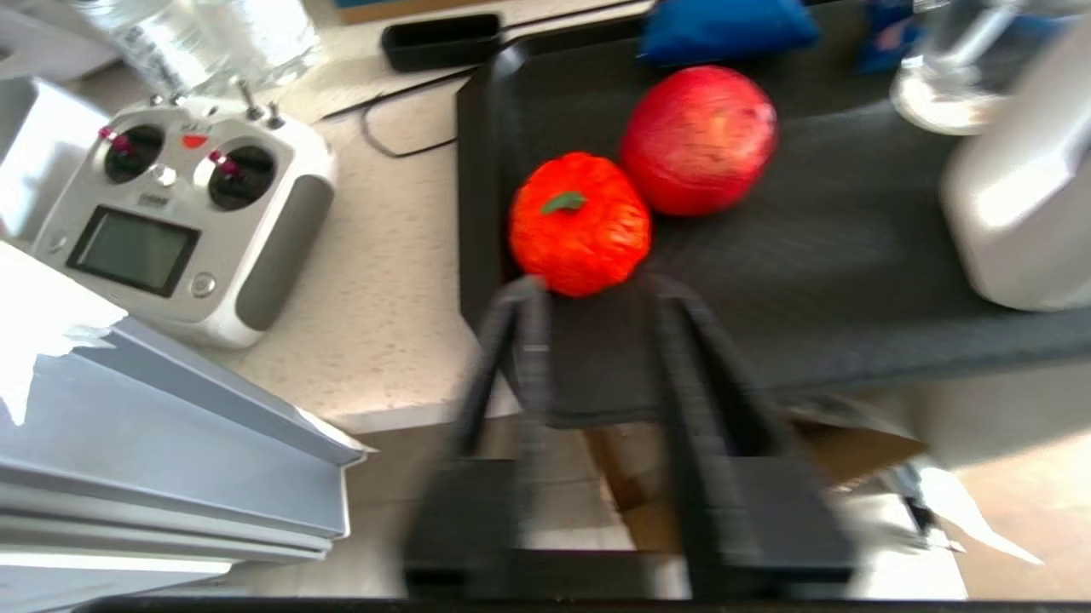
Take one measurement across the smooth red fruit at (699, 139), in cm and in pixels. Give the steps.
True span: about 8.3 cm
Opposite edges: (656, 84), (744, 196)
Span in pixels = sqrt((744 - 656)^2 + (196 - 84)^2) = 142 px
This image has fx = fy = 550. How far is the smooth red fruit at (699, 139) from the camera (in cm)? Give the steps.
Depth = focal length * true span / span in pixels = 550 * 8.3 / 142 = 32.1 cm
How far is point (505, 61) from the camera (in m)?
0.438
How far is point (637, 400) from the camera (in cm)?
30.3
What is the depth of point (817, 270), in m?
0.330
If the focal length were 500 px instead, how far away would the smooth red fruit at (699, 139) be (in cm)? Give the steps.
Depth = focal length * true span / span in pixels = 500 * 8.3 / 142 = 29.2 cm
